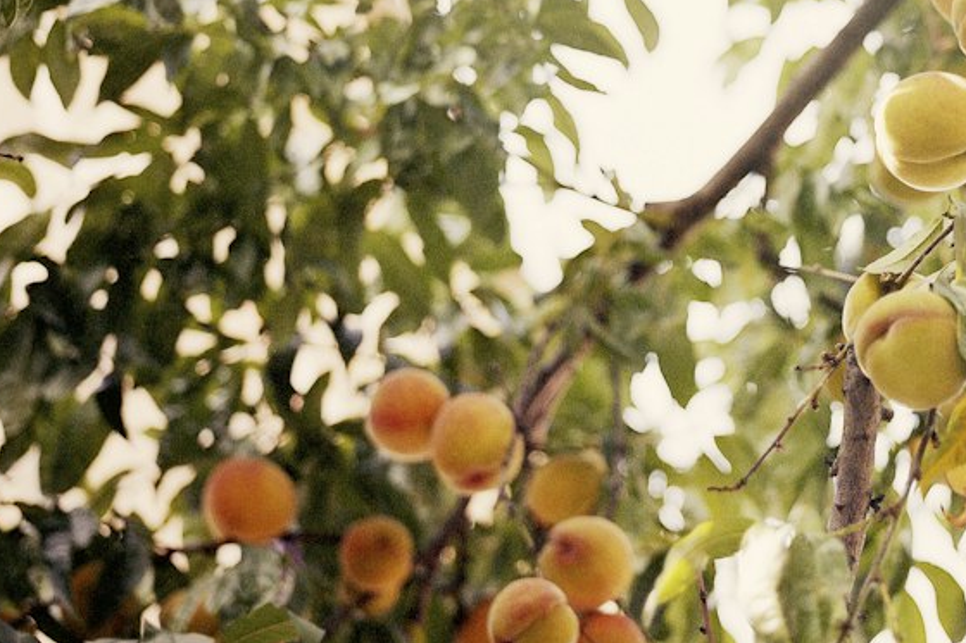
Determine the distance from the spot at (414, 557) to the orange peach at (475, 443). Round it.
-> 0.2 m.
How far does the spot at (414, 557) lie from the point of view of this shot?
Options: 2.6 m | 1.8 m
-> 1.8 m
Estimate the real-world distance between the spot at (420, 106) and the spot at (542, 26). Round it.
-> 0.1 m.
